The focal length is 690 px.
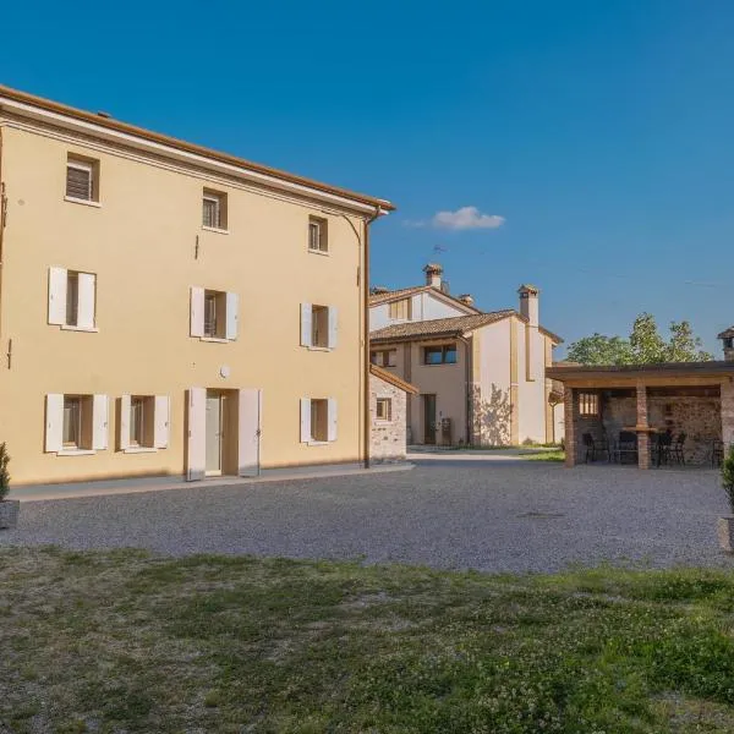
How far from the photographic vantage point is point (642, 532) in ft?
29.5

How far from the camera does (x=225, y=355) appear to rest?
16094 millimetres

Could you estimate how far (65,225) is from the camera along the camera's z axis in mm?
13609

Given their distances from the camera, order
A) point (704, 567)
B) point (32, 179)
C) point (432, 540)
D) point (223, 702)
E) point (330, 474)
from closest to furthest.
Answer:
point (223, 702) < point (704, 567) < point (432, 540) < point (32, 179) < point (330, 474)

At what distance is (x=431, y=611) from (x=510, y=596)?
77 centimetres

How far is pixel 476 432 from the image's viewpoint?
29.2 meters

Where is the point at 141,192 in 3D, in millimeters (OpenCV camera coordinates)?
(-4847, -3744, 14805)

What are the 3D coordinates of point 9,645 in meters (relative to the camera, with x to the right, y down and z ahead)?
(-2.36, 1.84, 4.55)

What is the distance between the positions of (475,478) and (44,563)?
36.1 ft

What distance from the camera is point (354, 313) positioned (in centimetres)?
1919

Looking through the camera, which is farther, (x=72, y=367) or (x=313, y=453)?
(x=313, y=453)

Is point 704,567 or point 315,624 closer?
point 315,624

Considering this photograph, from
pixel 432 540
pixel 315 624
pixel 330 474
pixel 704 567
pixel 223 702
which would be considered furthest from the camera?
pixel 330 474

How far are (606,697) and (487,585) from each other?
2.53 m

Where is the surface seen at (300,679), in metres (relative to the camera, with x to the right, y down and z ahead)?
(-0.37, 1.75, 3.86)

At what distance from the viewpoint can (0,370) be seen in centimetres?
1263

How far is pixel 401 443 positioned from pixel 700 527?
37.7 feet

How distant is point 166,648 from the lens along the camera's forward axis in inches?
176

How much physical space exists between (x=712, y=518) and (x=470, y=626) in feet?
23.0

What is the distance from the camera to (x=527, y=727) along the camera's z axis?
3.19 metres

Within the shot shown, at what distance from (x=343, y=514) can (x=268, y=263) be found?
829 centimetres

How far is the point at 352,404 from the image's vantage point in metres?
18.9

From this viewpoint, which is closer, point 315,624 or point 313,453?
point 315,624
